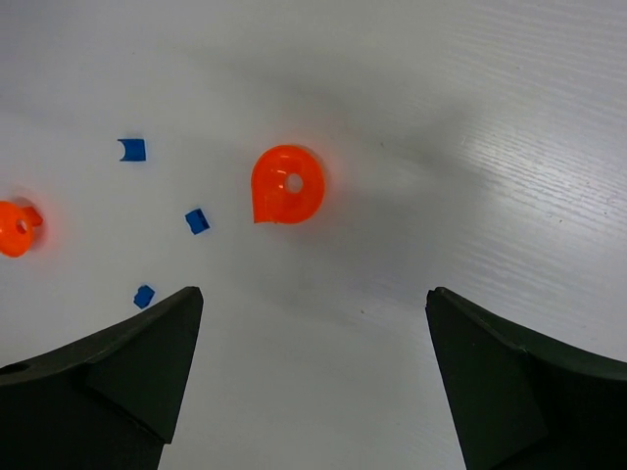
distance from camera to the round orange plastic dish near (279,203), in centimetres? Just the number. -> 24.1
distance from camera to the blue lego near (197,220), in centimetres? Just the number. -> 27.1
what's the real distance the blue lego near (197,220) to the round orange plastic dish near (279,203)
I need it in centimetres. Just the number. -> 6.9
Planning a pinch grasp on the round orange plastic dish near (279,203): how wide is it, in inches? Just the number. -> 1.8
